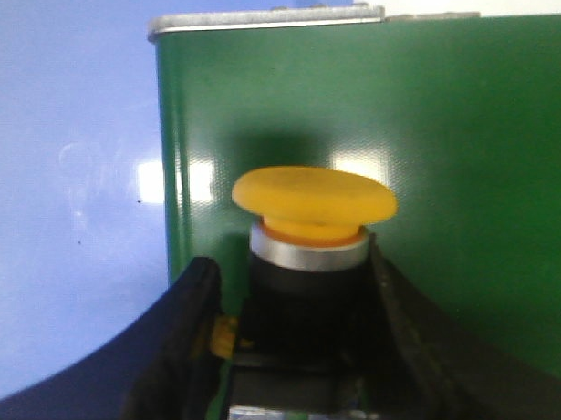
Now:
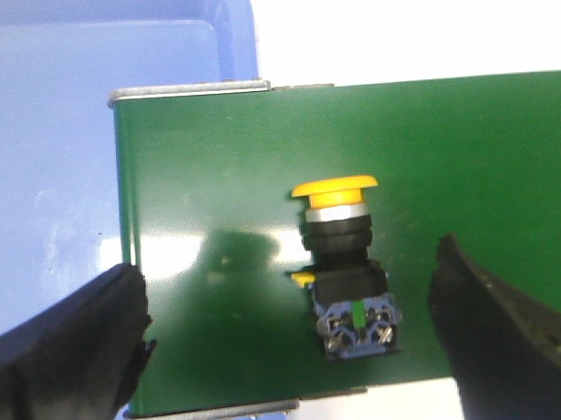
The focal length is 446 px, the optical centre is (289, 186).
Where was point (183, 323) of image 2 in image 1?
hidden
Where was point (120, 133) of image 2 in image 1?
[165, 80]
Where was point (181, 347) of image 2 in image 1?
hidden
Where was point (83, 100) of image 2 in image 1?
[116, 27]
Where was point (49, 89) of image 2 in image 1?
[73, 11]
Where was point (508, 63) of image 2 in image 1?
out of view
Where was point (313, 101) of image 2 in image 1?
[443, 41]
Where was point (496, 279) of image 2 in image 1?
on the gripper
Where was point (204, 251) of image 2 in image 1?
hidden
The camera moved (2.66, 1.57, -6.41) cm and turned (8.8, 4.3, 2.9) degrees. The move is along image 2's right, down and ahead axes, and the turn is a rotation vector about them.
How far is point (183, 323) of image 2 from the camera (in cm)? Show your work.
Match in image 1: hidden, so can't triangulate
Estimated depth ≈ 20.9 cm
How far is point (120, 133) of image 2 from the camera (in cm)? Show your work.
Match in image 1: (165, 80)
Lens distortion: small
Corrected for the turn = (165, 80) rotated by (-8.8, -4.3, -2.9) degrees = (128, 156)
Parallax in y = 156 - 133 = 23 px
Pixels from centre = 156 - 186 = -30 px
Depth = (focal length · move down - pixels from centre · move ahead) / parallax = (446 · 1.57 - (-30) · (-6.41)) / 23 = (700.22 - 192.3) / 23 = 507.92 / 23 = 22.1 cm
